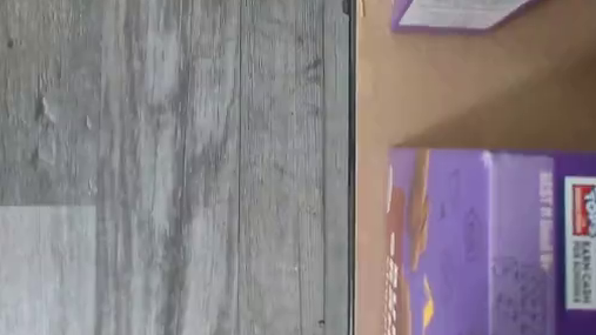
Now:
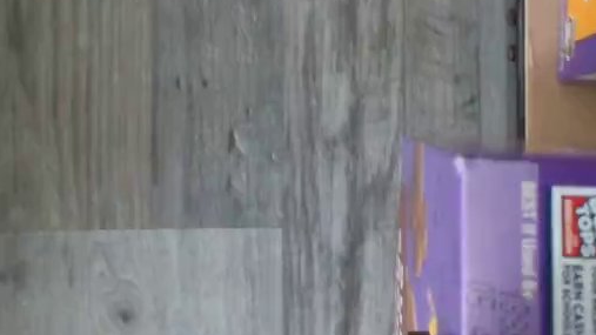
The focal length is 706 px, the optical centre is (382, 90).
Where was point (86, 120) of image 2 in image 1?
out of view
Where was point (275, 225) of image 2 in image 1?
[89, 201]
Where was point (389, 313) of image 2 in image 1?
[222, 296]
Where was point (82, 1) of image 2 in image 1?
out of view
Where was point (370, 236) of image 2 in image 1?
[200, 212]
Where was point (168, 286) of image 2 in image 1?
out of view
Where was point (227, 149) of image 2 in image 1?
[34, 117]
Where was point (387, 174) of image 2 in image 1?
[220, 143]
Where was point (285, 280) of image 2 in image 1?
[99, 262]
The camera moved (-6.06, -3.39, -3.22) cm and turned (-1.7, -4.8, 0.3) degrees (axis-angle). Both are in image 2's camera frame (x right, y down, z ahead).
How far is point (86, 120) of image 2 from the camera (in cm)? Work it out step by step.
Match in image 1: out of view, so can't triangulate
Depth: about 43.8 cm
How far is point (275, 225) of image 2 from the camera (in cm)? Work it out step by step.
Match in image 1: (89, 201)
Lens distortion: small
With the camera's turn undone = (89, 201) rotated by (1.7, 4.8, -0.3) degrees = (158, 178)
Parallax in x = 158 - 275 = -117 px
Pixels from centre = 158 - 382 = -224 px
Depth = (focal length * move right - pixels from centre * move ahead) / parallax = (706 * (-6.06) - (-224) * (-3.22)) / (-117) = (-4278.36 - 721.28) / (-117) = -4999.64 / (-117) = 42.7 cm
